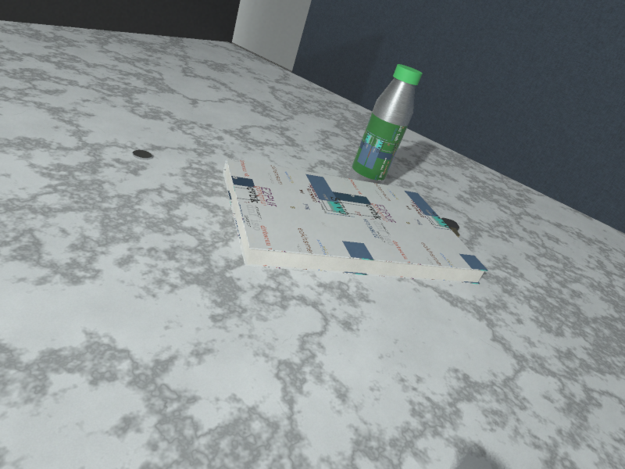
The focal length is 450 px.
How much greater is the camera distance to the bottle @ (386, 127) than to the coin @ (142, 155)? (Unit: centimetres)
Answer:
7
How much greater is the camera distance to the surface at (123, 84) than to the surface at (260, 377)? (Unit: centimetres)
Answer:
35
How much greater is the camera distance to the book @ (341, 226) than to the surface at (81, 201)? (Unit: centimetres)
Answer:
6
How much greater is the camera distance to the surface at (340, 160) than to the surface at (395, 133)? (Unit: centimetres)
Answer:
9
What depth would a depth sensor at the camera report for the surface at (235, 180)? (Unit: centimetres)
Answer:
43
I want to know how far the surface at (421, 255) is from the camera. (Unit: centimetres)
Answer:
42
